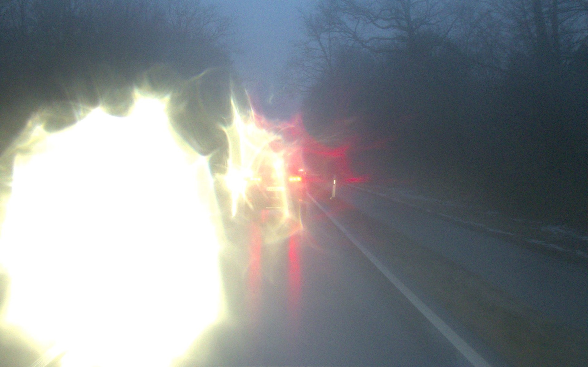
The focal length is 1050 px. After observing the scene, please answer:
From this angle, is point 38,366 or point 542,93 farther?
point 542,93

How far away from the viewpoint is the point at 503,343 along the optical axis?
30.9ft

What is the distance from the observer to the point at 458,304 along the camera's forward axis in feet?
40.0

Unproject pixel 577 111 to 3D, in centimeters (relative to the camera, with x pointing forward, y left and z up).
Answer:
(3993, -1085, 260)

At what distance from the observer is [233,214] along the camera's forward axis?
93.9 feet

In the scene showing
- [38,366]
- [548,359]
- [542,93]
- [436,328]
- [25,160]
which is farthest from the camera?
[25,160]

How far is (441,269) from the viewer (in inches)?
628

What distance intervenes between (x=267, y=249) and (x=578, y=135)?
52.8ft

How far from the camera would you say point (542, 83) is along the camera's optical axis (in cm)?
3817

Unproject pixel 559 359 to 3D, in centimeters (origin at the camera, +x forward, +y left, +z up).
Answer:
(872, -222, -148)

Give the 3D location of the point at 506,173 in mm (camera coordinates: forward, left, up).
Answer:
(40074, -8194, 223)

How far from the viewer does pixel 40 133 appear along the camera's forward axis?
159ft

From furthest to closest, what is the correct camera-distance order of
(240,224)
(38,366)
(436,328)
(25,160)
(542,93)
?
(25,160), (542,93), (240,224), (436,328), (38,366)

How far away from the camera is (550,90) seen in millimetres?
37777

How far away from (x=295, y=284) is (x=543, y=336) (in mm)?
18736

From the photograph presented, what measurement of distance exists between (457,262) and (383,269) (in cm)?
159

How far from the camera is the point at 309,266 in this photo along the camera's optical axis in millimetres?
28641

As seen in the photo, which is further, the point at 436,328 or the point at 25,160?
the point at 25,160

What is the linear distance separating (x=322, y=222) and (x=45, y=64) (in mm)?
24050

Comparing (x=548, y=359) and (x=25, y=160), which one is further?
(x=25, y=160)

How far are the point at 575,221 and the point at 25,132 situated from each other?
2728 cm

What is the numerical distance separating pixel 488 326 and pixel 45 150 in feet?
132

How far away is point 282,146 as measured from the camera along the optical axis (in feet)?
94.4
